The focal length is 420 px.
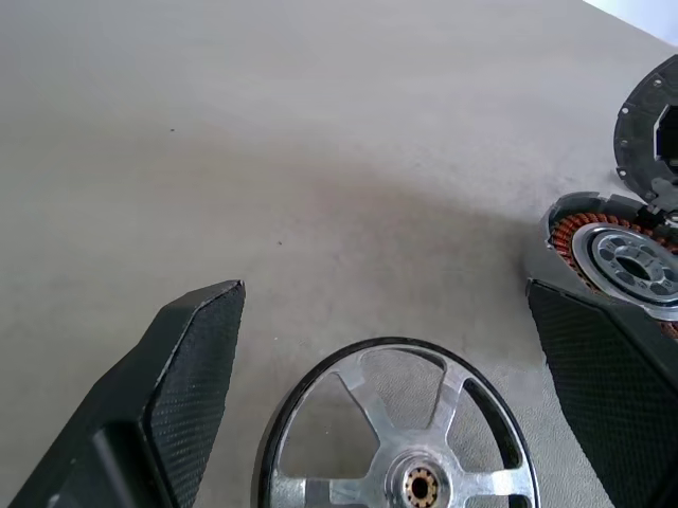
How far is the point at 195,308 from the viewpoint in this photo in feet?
0.25

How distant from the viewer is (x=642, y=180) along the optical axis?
0.20 metres

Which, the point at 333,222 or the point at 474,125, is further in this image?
the point at 474,125

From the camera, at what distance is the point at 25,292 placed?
5.82 inches

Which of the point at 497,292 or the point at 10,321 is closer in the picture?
the point at 10,321

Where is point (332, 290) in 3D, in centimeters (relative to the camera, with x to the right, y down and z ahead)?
(-0.3, 1.5, 18.1)

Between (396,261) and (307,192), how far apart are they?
0.06 meters

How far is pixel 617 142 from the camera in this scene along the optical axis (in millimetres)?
204

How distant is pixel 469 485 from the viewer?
4.01 inches

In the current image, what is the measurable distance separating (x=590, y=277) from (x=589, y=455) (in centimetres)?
11.4

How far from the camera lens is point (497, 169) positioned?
0.27 m

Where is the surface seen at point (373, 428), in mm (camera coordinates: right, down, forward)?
(8, 43, 104)

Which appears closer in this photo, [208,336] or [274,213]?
[208,336]

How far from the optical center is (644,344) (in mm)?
66

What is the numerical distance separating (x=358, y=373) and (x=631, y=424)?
0.06 m

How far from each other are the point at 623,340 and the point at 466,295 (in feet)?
0.41

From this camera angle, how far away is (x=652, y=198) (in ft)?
0.63

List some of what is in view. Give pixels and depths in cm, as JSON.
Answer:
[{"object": "rotor", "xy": [408, 450], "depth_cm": 10.2}]
